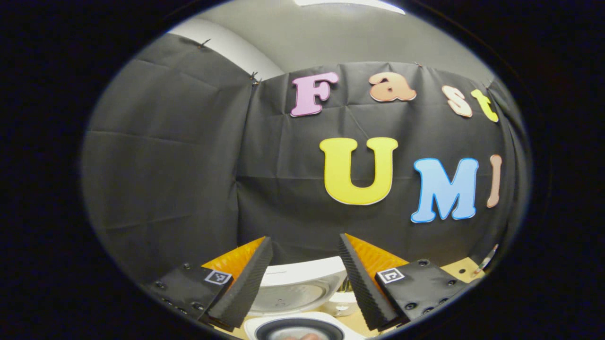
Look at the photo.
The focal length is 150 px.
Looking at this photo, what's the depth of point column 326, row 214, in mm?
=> Approx. 688 mm.
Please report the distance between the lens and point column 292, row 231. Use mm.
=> Approx. 720 mm.
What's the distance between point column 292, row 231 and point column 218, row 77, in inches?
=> Approx. 44.2 in.
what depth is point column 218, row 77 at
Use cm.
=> Approx. 64.8 cm.
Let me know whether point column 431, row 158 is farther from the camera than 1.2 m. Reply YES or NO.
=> NO.
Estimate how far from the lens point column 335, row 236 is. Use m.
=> Approx. 0.664 m.
